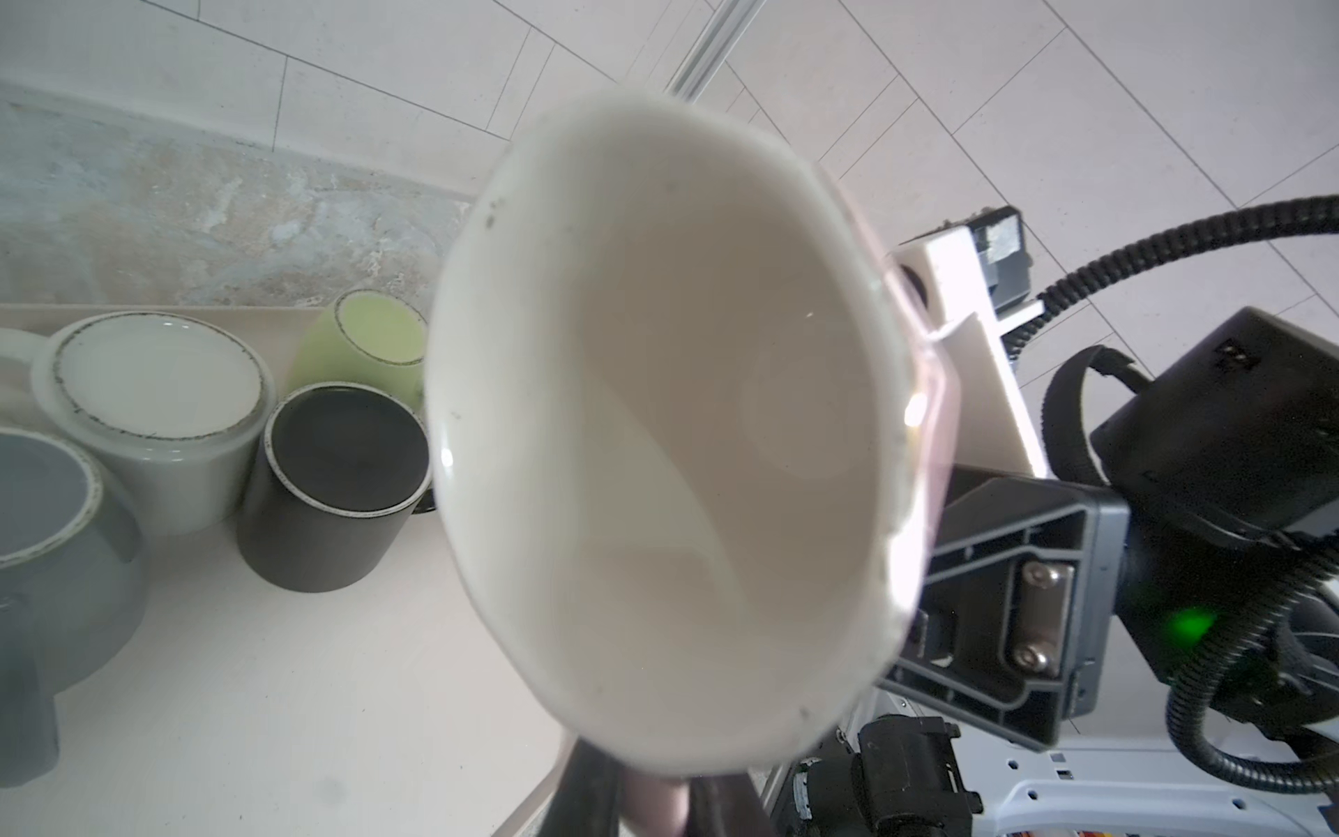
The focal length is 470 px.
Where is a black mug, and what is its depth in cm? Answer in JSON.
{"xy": [337, 483], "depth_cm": 23.3}
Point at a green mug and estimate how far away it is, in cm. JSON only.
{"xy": [365, 341], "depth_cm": 27.5}
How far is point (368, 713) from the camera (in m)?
0.273
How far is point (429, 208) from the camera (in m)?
0.552
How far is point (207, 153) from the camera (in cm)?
39.9
